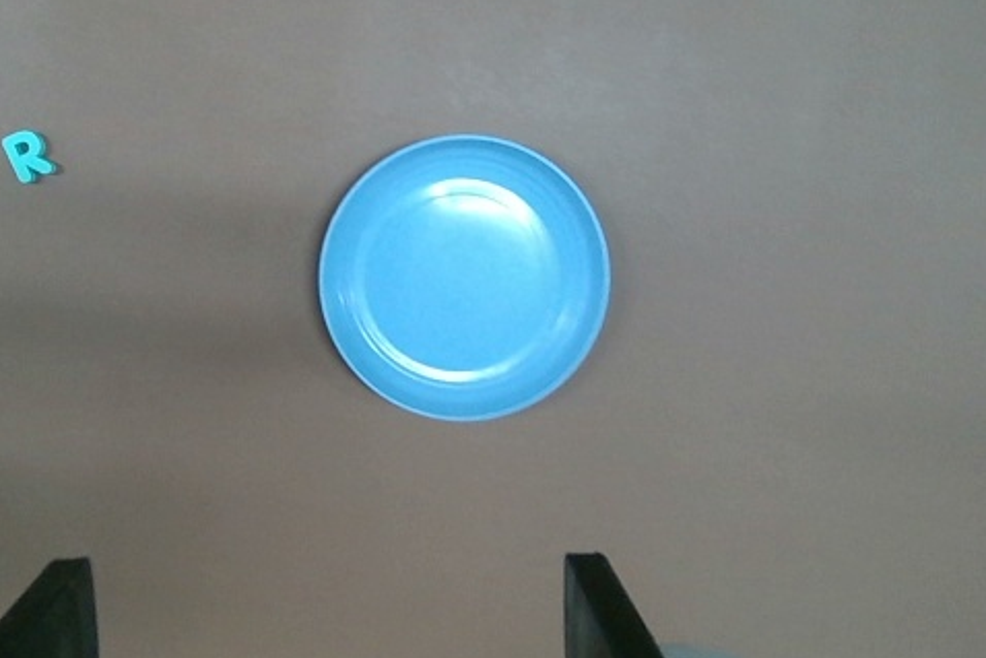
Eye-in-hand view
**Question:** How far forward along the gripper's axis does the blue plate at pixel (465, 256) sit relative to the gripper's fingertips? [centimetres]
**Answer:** 39.7 centimetres

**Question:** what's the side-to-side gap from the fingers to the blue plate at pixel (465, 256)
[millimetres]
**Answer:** right 71 millimetres

